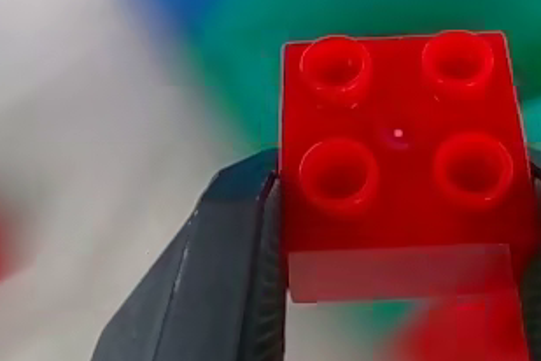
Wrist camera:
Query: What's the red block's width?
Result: Approximately 31 mm.
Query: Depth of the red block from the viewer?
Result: 88 mm.
